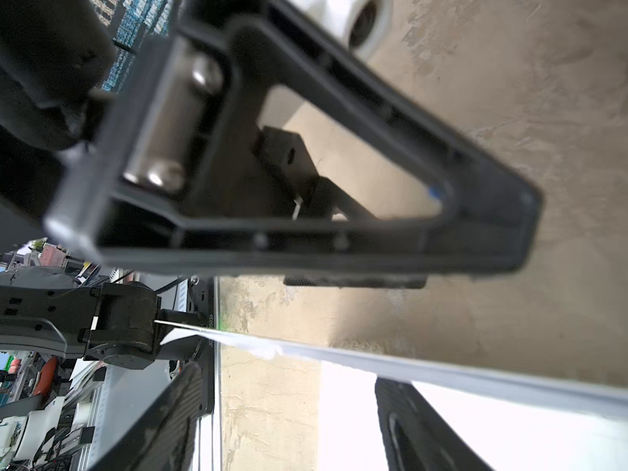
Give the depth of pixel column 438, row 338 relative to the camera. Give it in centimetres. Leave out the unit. 19.4
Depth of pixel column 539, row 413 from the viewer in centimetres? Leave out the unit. 15.4
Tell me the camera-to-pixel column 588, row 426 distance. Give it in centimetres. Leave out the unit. 14.3
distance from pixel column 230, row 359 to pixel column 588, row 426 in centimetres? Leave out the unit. 31.4
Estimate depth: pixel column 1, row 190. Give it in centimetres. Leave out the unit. 10.4
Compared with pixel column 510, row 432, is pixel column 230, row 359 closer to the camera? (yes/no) no
